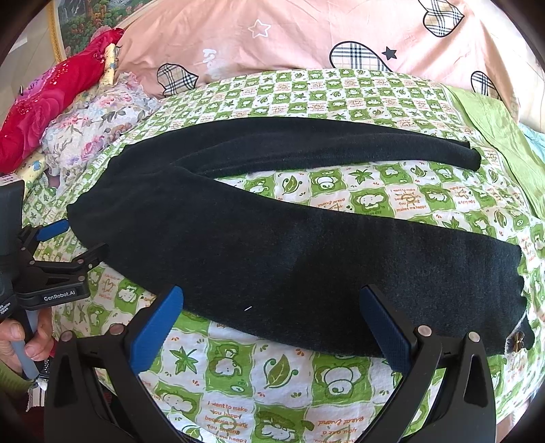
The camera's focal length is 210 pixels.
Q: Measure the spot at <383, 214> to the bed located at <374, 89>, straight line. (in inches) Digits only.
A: 15.2
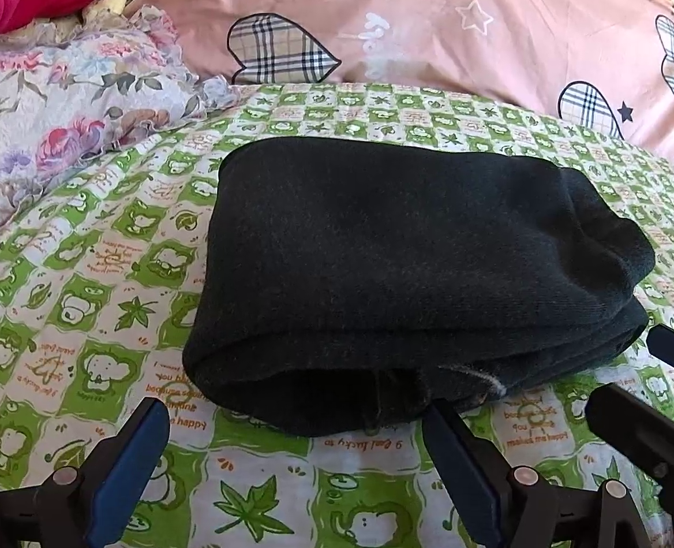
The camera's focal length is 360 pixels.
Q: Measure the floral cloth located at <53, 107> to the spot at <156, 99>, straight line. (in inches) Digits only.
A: 5.5
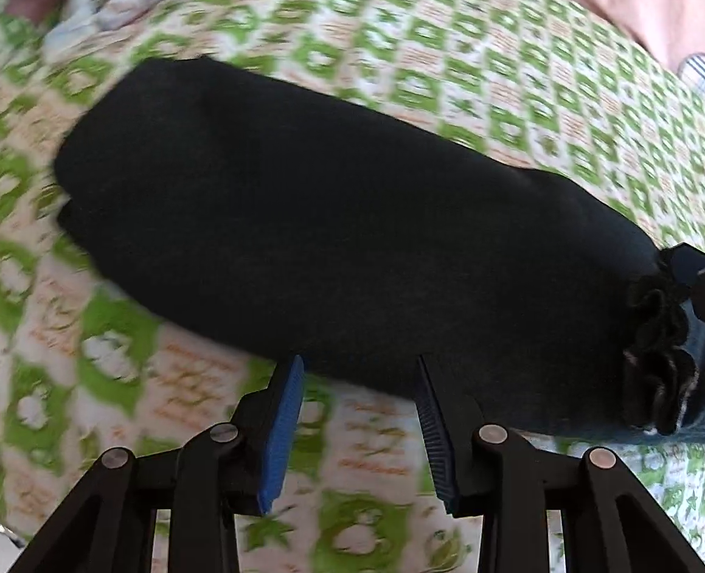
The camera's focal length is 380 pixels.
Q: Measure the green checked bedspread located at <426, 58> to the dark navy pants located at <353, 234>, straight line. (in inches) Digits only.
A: 8.4
